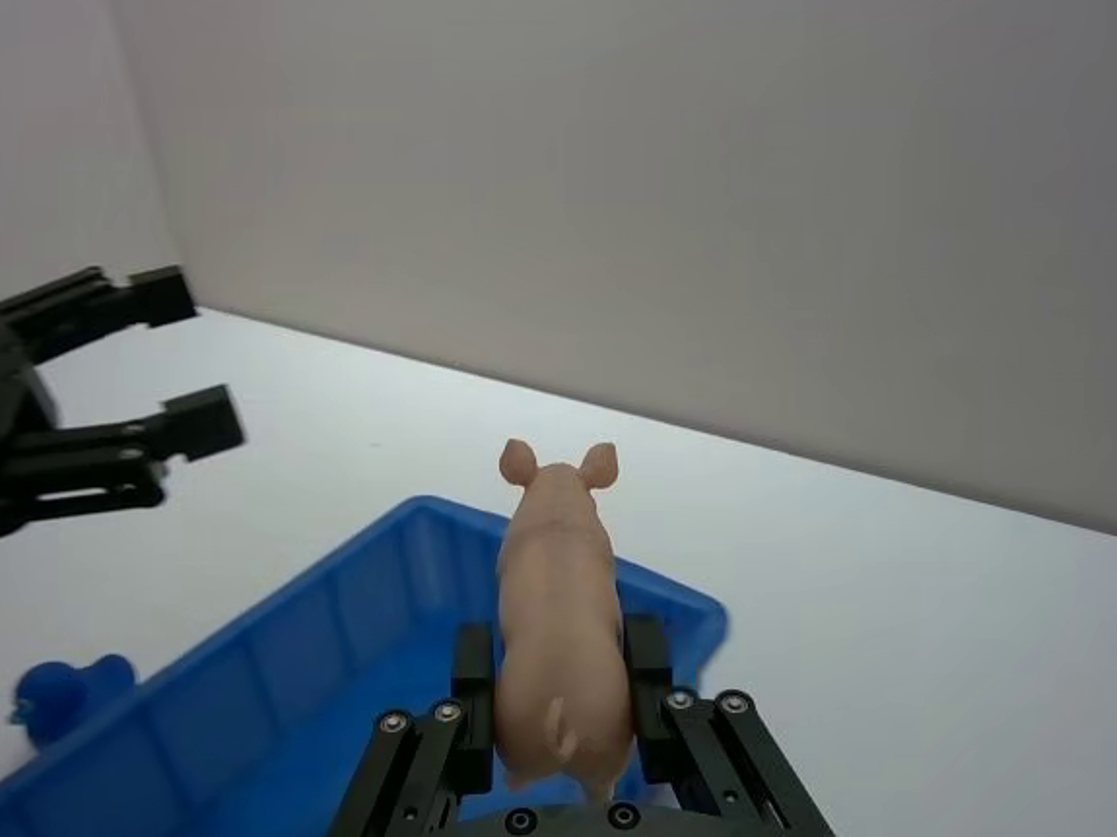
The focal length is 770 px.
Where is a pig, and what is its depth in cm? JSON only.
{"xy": [564, 690], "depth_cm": 14.7}
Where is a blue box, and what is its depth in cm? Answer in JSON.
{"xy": [179, 806], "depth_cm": 31.0}
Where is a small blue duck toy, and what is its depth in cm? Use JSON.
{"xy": [59, 696], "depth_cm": 34.5}
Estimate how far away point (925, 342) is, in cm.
45.5
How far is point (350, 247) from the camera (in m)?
0.698
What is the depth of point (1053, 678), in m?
0.353
